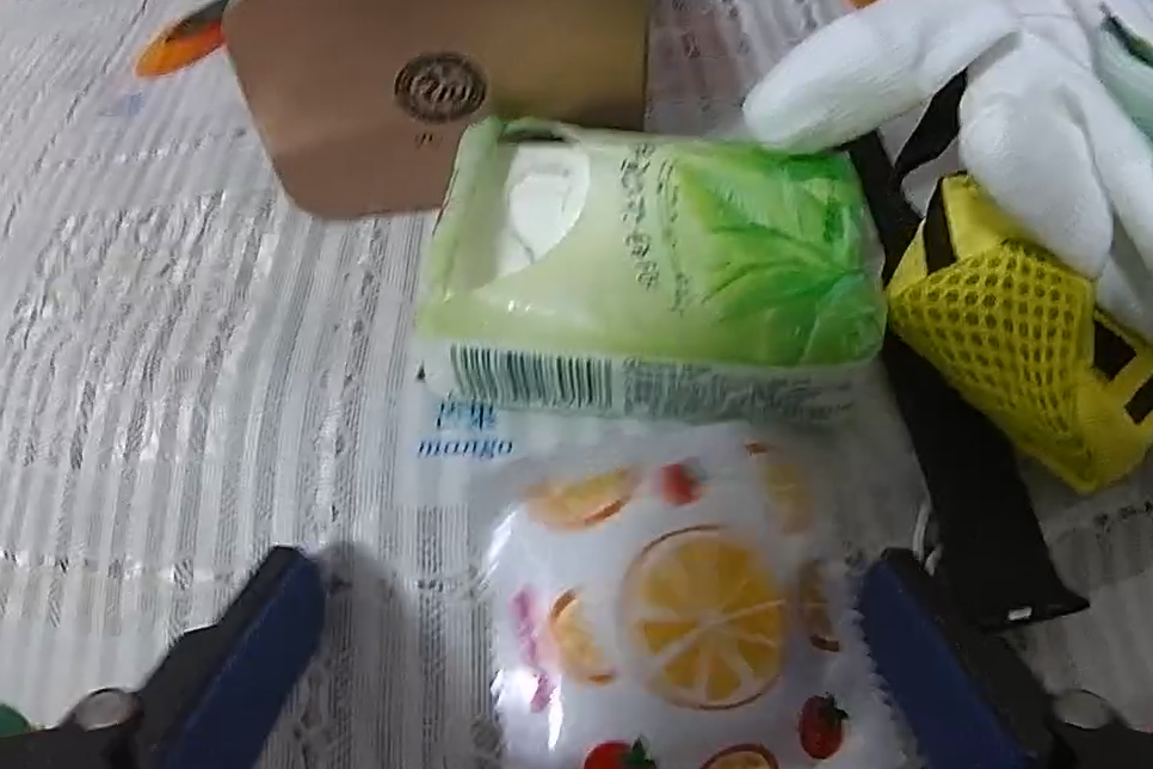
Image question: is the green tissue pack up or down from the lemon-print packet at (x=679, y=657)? up
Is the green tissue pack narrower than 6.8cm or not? yes
